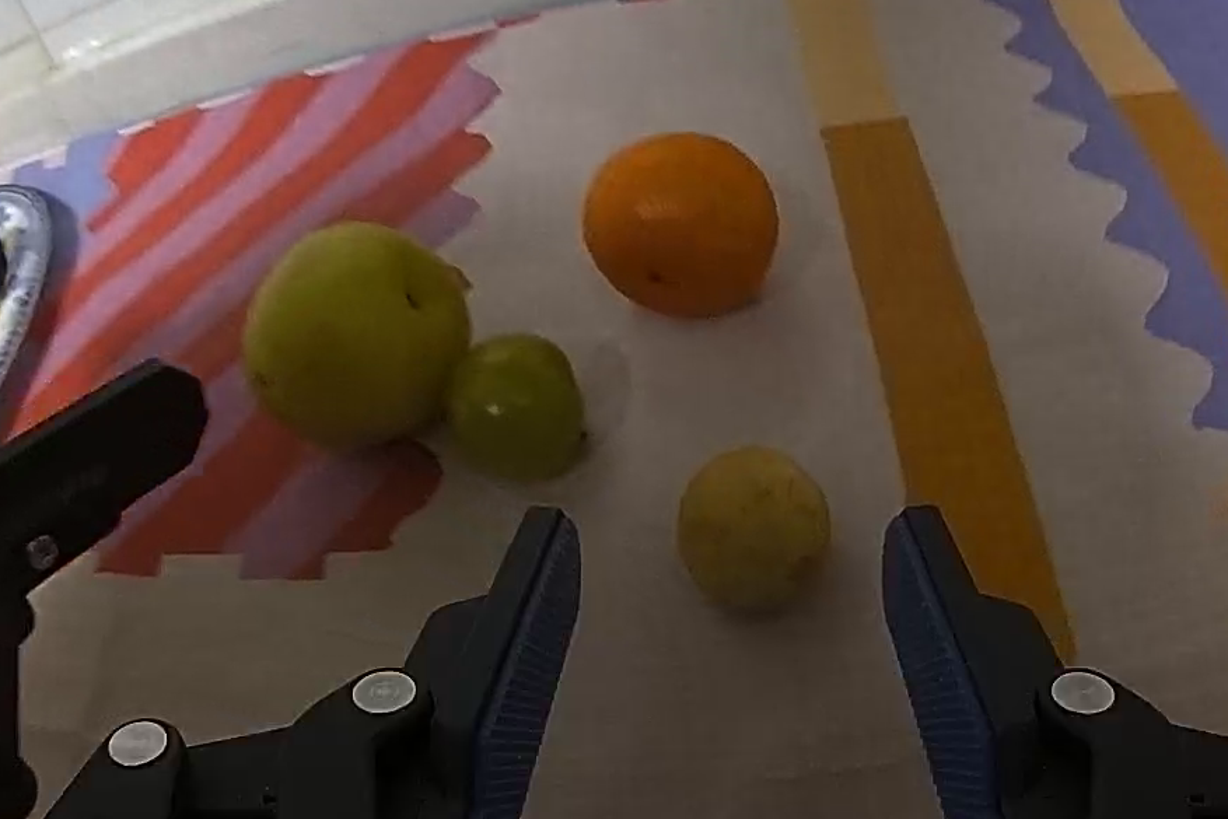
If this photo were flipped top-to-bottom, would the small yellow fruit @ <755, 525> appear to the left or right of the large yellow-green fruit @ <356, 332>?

Right.

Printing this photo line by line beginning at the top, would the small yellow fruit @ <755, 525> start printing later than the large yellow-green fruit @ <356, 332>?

Yes.

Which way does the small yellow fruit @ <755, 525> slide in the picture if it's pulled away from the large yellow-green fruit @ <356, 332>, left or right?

Right.

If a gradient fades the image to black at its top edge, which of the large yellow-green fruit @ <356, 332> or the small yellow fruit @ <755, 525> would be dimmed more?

The large yellow-green fruit.

